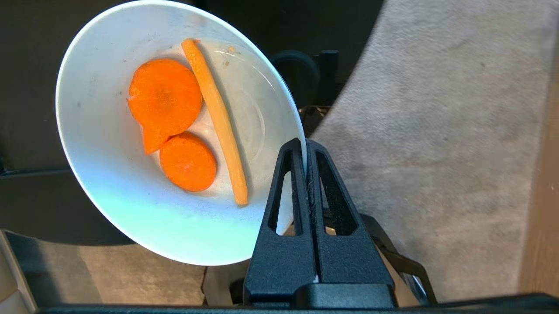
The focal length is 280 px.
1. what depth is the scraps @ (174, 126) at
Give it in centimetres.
15.8 centimetres.
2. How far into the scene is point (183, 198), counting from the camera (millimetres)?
172 millimetres.
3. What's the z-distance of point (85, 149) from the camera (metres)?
0.145 metres.
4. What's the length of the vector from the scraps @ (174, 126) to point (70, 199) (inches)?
15.4 inches.
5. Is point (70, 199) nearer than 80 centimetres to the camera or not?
Yes.
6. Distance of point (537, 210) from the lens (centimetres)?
74.7 centimetres.
